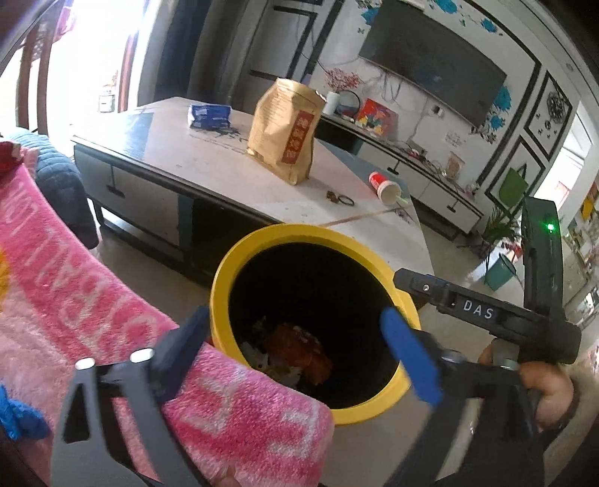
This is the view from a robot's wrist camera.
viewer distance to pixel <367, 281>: 0.352 metres.
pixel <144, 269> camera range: 0.723 metres.
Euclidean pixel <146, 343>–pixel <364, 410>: 0.200 metres.
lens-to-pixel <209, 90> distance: 1.552 metres.
